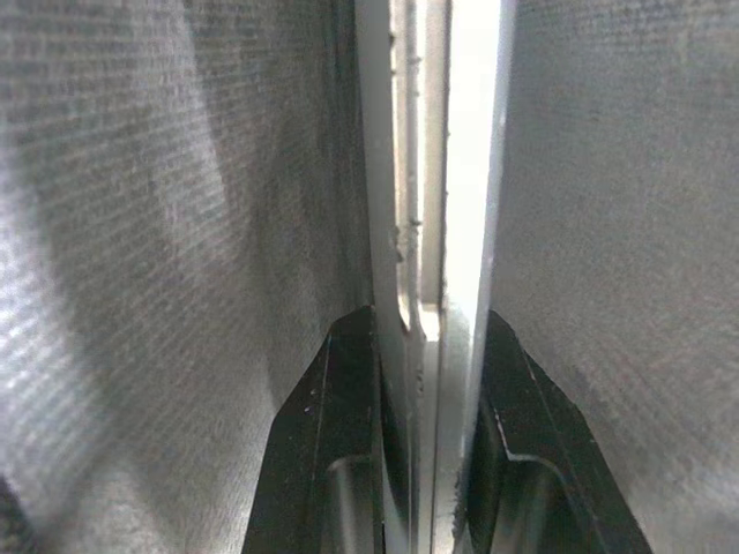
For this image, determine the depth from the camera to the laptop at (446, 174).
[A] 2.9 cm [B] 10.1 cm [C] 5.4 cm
[C]
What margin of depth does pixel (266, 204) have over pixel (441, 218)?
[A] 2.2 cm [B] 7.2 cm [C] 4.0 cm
[C]
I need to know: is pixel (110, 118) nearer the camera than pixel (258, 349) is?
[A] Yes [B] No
[A]
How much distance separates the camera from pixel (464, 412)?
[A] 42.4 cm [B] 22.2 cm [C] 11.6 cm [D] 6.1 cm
[D]
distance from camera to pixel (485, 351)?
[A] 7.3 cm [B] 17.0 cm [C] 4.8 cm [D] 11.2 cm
[A]
